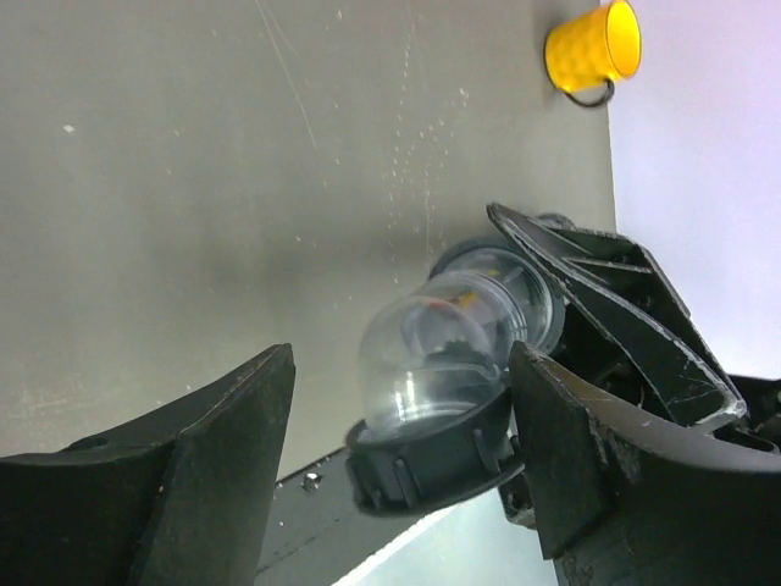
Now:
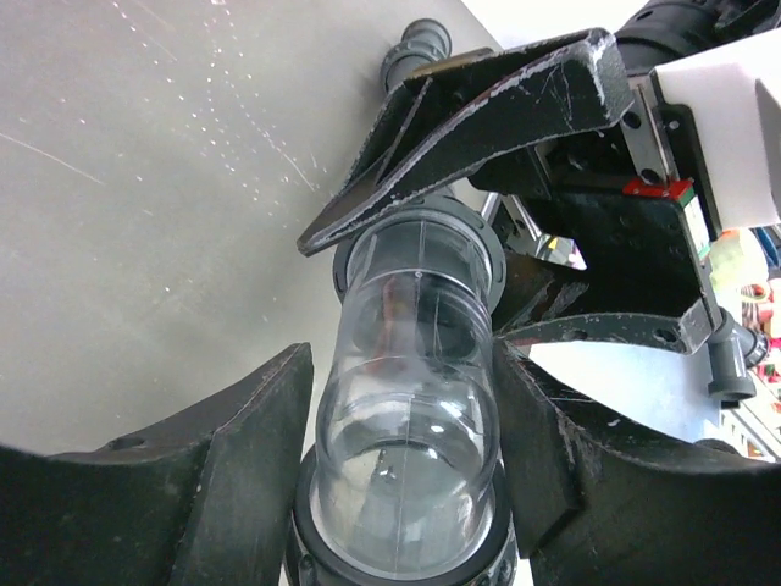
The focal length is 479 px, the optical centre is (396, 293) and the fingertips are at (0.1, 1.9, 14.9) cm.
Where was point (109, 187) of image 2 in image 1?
[317, 151]
